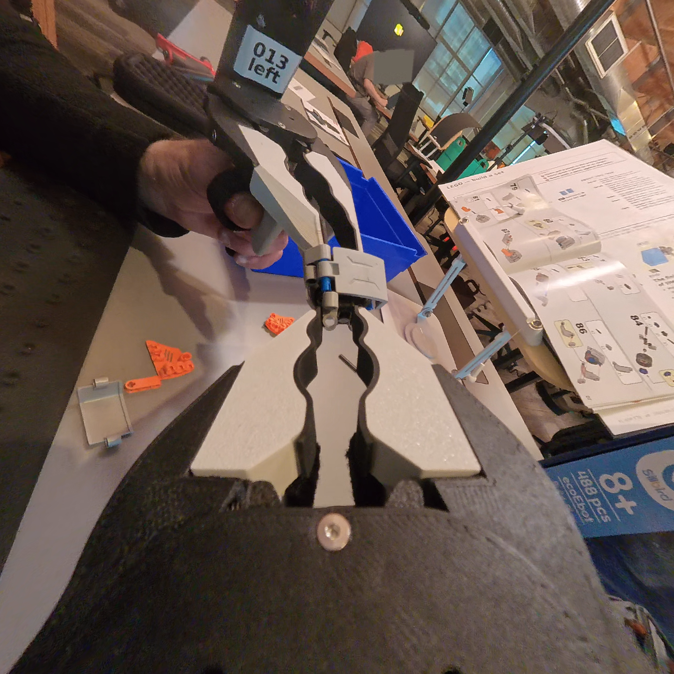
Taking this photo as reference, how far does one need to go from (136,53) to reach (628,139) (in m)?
7.56

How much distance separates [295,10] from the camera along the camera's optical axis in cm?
16.8

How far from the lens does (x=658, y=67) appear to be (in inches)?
169.48

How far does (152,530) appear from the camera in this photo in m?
0.05

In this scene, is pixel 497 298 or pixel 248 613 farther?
pixel 497 298

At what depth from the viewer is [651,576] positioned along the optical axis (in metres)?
0.22

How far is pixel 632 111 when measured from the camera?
4568 mm

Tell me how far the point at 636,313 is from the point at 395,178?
8.634ft

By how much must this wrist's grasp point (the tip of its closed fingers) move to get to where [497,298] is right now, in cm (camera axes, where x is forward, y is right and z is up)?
(20.0, 19.9, 3.3)

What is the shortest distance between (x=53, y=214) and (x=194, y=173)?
0.14 m

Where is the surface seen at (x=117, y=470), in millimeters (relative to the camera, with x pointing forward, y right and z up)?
(187, -145, -89)

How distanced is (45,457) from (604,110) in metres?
7.76

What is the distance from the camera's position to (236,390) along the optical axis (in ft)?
0.27

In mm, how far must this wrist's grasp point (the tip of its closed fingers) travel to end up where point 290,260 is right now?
240

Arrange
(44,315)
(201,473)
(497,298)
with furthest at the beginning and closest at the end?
(497,298) > (44,315) > (201,473)

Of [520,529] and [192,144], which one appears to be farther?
[192,144]

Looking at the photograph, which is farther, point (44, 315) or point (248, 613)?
point (44, 315)

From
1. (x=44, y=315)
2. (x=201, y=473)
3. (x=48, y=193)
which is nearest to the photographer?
(x=201, y=473)

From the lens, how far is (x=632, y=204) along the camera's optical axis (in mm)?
387

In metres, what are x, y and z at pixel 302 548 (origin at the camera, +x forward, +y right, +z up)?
(0.047, -0.006, -0.035)

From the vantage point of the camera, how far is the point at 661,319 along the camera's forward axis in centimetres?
29.5

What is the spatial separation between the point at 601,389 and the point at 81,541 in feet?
1.36

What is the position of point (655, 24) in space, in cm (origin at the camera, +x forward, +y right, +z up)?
(312.7, 351.9, 345.7)

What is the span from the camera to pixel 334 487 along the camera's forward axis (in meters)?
0.27

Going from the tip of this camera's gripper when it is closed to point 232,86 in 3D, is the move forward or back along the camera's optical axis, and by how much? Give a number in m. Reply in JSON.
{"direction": "forward", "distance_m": 0.037}

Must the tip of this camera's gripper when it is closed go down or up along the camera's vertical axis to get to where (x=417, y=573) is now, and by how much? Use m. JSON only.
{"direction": "down", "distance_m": 0.052}

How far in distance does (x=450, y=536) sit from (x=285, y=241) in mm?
226
